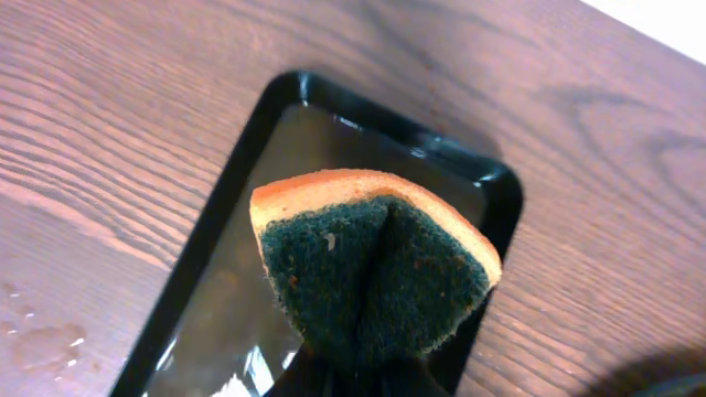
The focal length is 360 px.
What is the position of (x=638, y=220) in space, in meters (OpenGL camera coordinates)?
(0.235, -0.017, -0.295)

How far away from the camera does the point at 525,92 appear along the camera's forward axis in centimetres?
29.7

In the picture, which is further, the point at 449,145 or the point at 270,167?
the point at 270,167

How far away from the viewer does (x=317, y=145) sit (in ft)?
0.88

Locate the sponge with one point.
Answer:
(375,265)

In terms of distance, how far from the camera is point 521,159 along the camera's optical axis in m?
0.29

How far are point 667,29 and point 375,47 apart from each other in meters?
0.25

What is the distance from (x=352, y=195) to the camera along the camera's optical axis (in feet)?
0.24

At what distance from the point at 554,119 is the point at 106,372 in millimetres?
384

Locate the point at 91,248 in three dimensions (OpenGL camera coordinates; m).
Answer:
(-0.183, -0.034, -0.245)

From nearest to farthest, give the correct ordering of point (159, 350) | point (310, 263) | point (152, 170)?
1. point (310, 263)
2. point (159, 350)
3. point (152, 170)

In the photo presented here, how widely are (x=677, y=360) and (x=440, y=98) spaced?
0.926 ft

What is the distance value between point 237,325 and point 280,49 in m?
0.21

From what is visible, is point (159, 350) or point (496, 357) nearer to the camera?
point (159, 350)

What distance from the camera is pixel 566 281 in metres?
0.28

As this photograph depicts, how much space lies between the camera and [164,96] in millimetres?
263

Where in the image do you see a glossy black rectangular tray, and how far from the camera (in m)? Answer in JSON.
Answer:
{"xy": [330, 139], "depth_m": 0.271}

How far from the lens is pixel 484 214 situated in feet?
0.90

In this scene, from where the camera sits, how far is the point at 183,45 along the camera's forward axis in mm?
270
